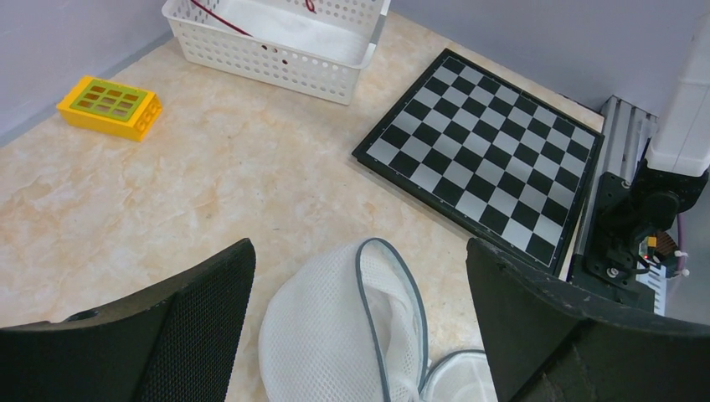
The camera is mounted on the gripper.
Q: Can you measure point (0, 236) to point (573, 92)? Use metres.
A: 0.942 metres
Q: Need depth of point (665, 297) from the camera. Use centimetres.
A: 49.1 centimetres
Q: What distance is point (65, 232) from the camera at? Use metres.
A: 0.408 metres
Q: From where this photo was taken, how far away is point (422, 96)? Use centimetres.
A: 58.9 centimetres
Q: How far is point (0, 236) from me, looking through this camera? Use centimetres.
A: 39.4 centimetres
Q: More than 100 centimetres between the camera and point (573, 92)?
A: no
